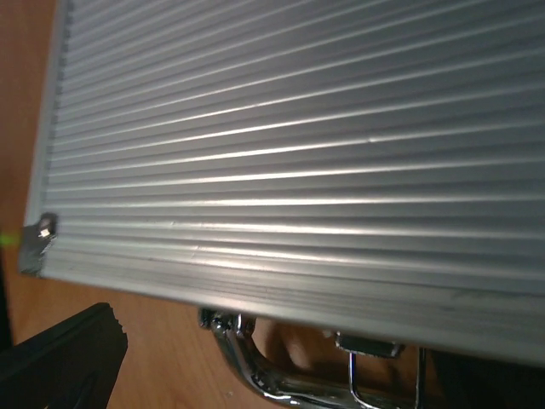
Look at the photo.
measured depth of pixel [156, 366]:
15.1 centimeters
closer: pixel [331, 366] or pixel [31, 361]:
pixel [31, 361]
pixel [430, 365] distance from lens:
9.7 centimeters
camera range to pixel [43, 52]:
25.9 centimeters
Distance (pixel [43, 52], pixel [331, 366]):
30.4 centimeters
